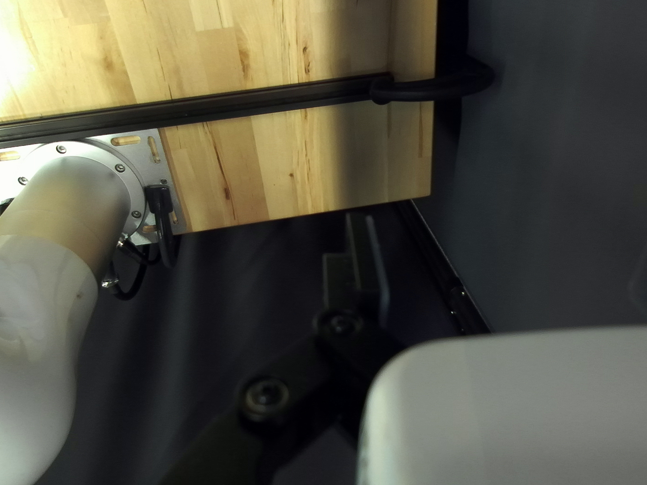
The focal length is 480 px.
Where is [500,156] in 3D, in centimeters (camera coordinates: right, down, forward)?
(19.1, -9.3, 52.1)

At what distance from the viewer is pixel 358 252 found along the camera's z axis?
0.401ft

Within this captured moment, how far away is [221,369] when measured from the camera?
65.0 centimetres

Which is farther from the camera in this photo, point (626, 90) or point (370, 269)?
point (626, 90)

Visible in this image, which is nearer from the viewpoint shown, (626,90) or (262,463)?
(262,463)

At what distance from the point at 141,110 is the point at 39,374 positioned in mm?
274

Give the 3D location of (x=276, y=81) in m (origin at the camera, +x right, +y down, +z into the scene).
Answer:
(-0.046, -0.157, 0.464)

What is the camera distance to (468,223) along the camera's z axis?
0.63 m

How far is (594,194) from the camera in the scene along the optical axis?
0.39 meters

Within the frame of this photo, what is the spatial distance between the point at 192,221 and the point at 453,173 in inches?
13.73

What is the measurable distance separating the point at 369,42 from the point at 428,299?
1.290ft

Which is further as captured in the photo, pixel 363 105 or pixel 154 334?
pixel 154 334

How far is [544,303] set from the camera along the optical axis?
0.49 m

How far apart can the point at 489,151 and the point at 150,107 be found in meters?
0.36

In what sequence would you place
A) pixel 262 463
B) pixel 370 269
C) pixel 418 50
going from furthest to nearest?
pixel 418 50, pixel 370 269, pixel 262 463

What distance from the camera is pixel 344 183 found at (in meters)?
0.54

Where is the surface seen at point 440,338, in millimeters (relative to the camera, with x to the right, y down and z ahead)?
(159, 131, 655)

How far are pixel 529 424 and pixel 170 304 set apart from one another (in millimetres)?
729

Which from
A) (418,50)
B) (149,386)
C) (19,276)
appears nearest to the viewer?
(19,276)

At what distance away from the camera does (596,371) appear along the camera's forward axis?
0.07m

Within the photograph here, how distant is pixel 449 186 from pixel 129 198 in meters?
0.42

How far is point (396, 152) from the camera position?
0.52m

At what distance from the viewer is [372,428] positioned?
70 millimetres
